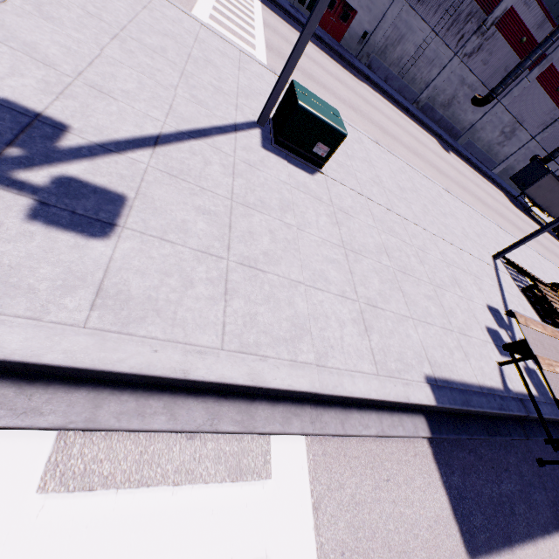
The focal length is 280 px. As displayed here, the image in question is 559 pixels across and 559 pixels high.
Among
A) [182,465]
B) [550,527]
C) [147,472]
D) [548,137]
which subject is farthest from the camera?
[548,137]

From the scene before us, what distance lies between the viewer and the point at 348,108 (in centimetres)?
1365

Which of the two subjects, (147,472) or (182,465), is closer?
(147,472)

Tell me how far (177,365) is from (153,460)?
0.78 meters

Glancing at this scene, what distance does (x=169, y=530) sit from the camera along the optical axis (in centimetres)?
218

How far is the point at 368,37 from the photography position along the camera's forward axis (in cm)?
2489

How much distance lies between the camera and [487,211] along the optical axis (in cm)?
1864

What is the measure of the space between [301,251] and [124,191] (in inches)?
105

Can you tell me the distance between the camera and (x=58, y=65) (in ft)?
13.3

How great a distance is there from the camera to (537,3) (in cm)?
2372

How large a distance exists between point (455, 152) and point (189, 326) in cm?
3450

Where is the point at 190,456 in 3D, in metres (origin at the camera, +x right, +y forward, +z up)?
(-0.80, 2.52, -1.60)

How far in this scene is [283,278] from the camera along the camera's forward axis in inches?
161

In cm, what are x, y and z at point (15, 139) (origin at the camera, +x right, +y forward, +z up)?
(-288, 304, 153)

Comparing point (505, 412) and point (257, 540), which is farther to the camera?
point (505, 412)

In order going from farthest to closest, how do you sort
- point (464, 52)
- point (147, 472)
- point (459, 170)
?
point (464, 52) > point (459, 170) > point (147, 472)

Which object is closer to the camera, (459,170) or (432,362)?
(432,362)

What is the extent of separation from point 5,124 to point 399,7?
31841 mm

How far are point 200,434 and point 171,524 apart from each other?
2.14 ft

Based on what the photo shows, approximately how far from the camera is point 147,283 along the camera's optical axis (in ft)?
9.60

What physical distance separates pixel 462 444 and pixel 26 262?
20.7ft

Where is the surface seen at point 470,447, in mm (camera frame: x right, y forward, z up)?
(3158, 4625, -2782)

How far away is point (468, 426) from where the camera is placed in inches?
189
